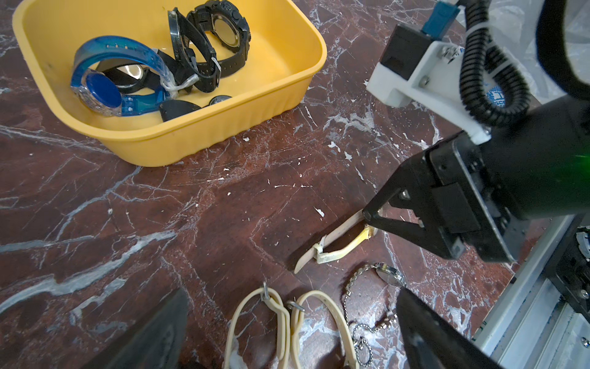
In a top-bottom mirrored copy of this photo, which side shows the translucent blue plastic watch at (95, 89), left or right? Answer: Left.
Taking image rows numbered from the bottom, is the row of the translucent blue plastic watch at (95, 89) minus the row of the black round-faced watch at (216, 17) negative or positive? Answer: Negative.
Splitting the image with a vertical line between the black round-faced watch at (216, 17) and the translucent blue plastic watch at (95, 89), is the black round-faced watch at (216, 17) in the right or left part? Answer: Right.
